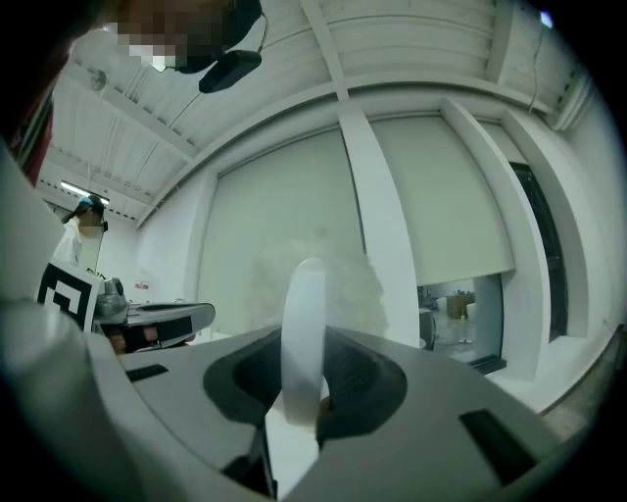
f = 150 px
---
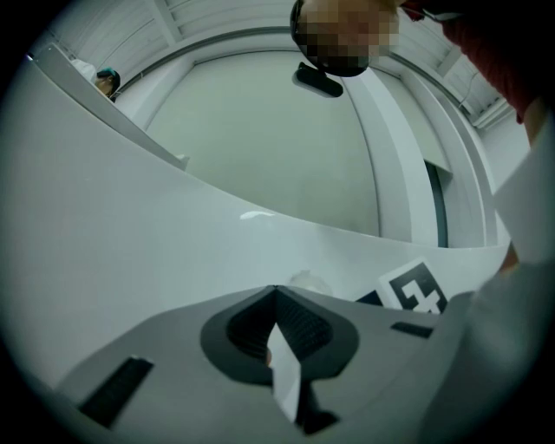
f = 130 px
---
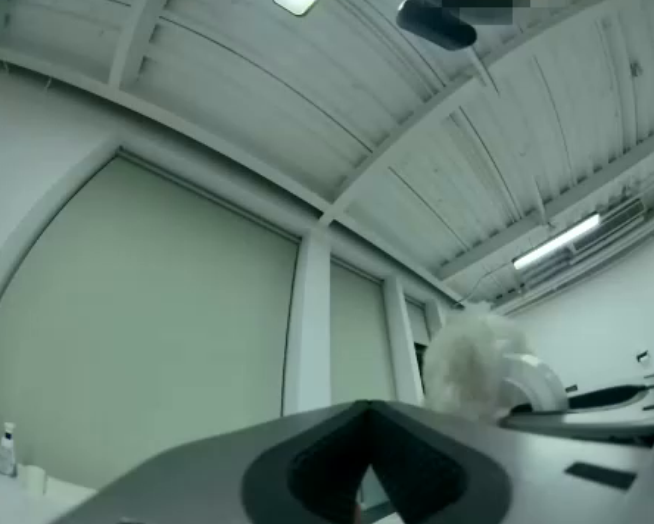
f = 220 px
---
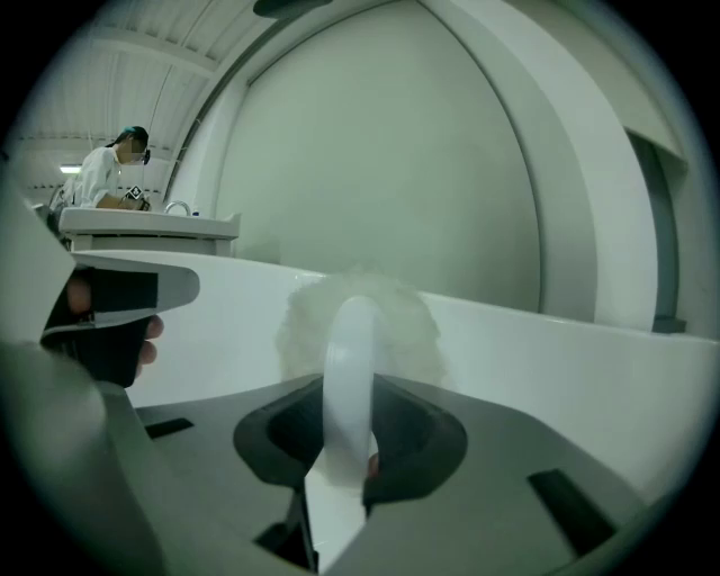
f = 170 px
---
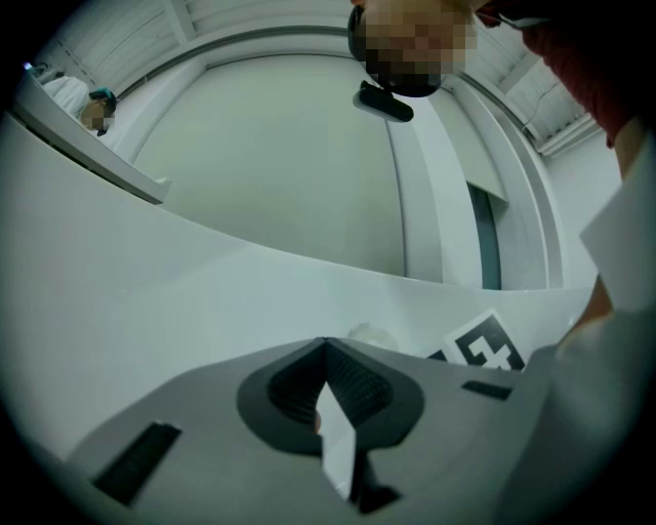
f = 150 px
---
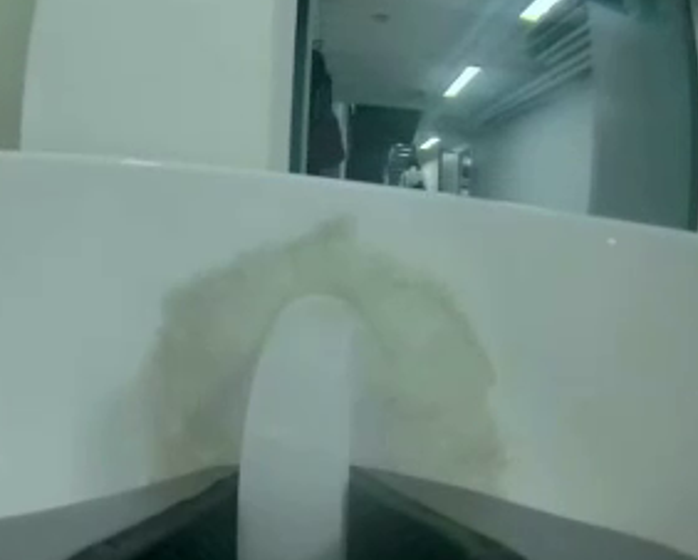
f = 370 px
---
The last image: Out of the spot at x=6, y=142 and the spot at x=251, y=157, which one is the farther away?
The spot at x=6, y=142.
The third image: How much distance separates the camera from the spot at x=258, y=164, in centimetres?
Around 148.2 centimetres.
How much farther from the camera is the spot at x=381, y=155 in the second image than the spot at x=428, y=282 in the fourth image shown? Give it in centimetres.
13.1 centimetres.
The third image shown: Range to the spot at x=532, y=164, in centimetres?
Around 140.3 centimetres.
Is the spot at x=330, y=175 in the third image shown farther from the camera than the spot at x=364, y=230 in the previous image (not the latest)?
Yes.
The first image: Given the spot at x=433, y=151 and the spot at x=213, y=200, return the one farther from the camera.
The spot at x=213, y=200.
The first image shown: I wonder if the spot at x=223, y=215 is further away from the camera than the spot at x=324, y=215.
Yes.
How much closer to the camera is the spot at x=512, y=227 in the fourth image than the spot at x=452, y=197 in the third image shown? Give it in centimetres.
147.2 centimetres.
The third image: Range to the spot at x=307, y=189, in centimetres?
Around 161.8 centimetres.
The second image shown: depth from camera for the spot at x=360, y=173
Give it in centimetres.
Around 55.8 centimetres.
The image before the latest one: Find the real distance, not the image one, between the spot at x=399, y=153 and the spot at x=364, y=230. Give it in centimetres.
Around 45.6 centimetres.
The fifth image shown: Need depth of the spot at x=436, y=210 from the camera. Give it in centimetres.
Around 44.2 centimetres.
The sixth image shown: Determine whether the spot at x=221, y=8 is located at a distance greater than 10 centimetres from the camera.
Yes.
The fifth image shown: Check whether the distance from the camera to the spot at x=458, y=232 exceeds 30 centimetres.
Yes.
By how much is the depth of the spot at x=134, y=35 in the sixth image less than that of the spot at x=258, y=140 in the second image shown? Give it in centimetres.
31.4 centimetres.
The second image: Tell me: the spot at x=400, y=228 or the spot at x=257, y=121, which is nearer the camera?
The spot at x=400, y=228.
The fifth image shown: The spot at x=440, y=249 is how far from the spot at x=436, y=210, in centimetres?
Around 13.4 centimetres.
